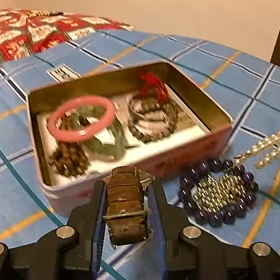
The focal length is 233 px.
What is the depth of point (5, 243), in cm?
16.6
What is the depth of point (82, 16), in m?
0.662
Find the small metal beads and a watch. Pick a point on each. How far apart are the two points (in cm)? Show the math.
Small metal beads: at (218, 194), depth: about 20.8 cm
Watch: at (126, 208), depth: about 9.9 cm
Offset across the image: about 9.5 cm
Depth offset = 20.8 - 9.9 = 10.9 cm
Total distance = sqrt(offset across the image^2 + depth offset^2) = sqrt(9.5^2 + 10.9^2) = 14.5 cm
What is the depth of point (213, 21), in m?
1.173
